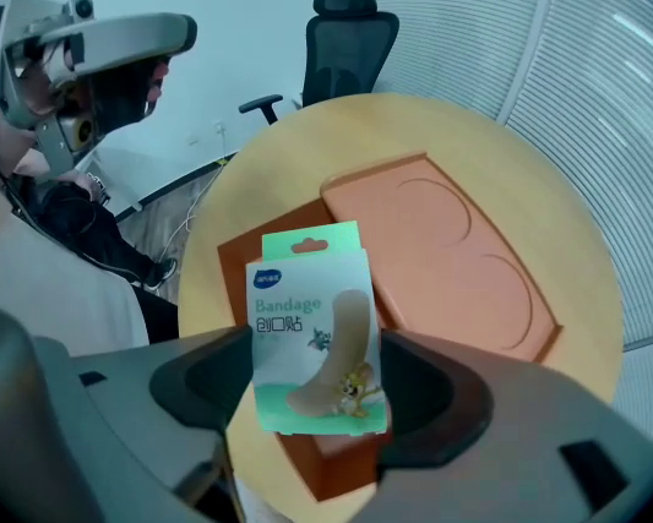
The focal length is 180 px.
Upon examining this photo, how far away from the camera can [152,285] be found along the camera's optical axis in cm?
103.5

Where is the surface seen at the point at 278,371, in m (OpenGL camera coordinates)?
(-0.025, -0.058, -0.090)

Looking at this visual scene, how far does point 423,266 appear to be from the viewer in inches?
5.57

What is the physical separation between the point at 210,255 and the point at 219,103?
5.140 feet

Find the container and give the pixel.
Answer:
[239,274]

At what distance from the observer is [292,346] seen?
87 mm

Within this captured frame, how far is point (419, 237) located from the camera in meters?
0.151

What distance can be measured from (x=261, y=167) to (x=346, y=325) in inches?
12.72

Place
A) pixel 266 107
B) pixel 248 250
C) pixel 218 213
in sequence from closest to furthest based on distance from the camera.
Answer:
pixel 248 250, pixel 218 213, pixel 266 107

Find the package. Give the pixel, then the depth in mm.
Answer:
[313,325], 87 mm

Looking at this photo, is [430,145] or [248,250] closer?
[248,250]

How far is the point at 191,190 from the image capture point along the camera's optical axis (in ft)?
4.580

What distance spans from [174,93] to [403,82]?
5.158 feet

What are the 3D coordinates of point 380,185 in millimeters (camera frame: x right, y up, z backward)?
(56, 77, -176)

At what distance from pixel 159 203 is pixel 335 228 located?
6.951ft

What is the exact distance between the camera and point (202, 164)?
1.382 metres

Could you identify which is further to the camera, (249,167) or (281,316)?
(249,167)

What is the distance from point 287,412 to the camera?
0.084 metres

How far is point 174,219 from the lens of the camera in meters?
1.273

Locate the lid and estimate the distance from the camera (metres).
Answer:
[451,251], 0.143 metres
